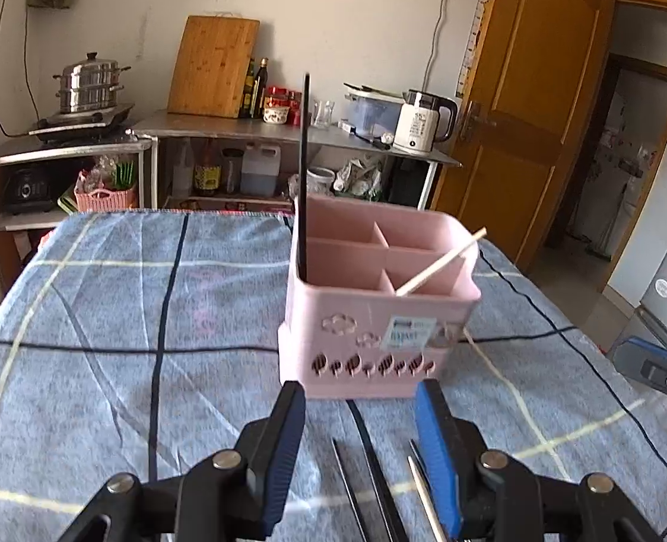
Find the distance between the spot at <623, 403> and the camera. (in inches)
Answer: 12.6 inches
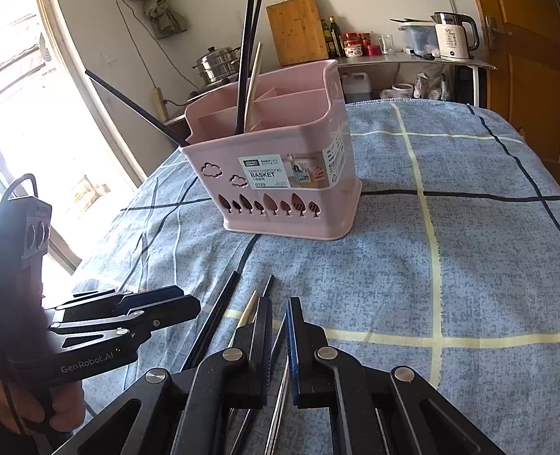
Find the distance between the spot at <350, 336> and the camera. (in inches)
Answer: 5.8 inches
